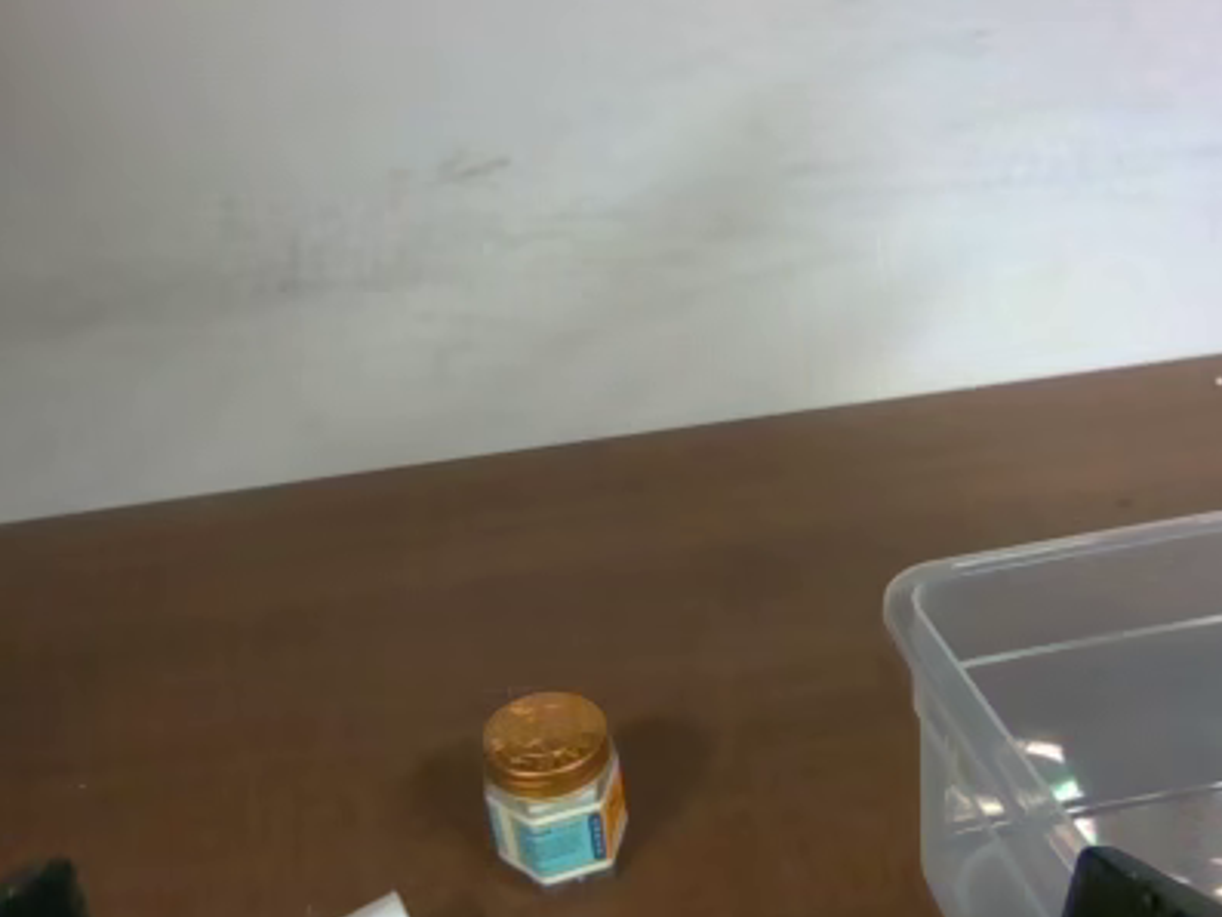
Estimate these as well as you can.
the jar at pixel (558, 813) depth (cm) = 30.7
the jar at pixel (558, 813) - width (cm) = 4.3
